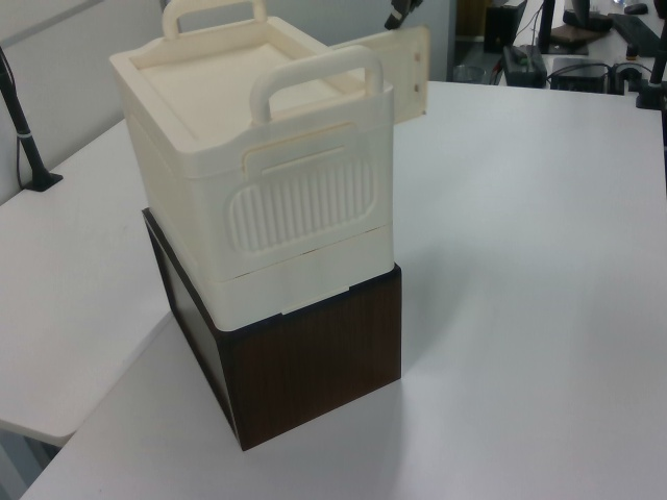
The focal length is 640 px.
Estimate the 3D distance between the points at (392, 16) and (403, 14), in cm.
1.8
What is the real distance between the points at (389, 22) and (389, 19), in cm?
0.5
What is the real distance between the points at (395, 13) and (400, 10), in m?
0.010
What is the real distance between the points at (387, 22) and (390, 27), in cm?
1.1
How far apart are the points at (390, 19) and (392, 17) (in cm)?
0.5
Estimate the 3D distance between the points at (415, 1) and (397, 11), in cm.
3.5
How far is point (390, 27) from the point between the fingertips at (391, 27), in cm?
0.7
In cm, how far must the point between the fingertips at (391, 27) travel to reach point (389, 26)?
0.7
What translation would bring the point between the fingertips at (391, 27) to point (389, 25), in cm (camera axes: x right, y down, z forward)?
-0.4, 0.1, -1.3
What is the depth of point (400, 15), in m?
0.997
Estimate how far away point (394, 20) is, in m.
1.006
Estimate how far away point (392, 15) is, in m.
1.004
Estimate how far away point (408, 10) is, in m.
0.989
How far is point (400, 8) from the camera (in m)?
0.977
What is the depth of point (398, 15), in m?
0.999
